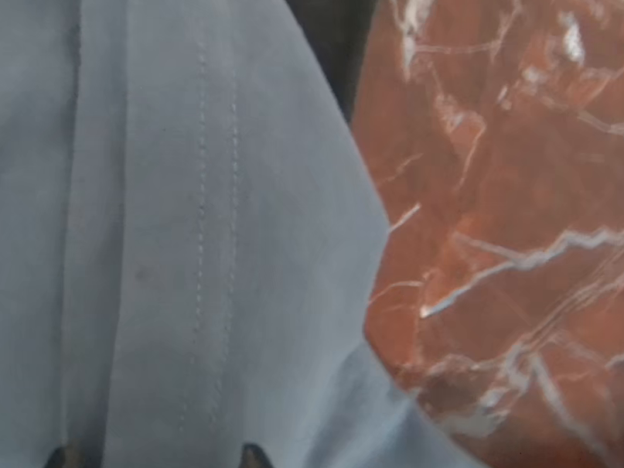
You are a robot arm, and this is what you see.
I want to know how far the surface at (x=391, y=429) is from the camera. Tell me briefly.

Around 15.0 cm.

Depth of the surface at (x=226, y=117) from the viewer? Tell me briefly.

Roughly 10.0 cm.

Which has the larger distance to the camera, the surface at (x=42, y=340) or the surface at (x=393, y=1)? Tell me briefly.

Farther: the surface at (x=393, y=1)

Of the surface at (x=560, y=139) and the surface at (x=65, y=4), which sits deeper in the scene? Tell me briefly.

Looks like the surface at (x=560, y=139).

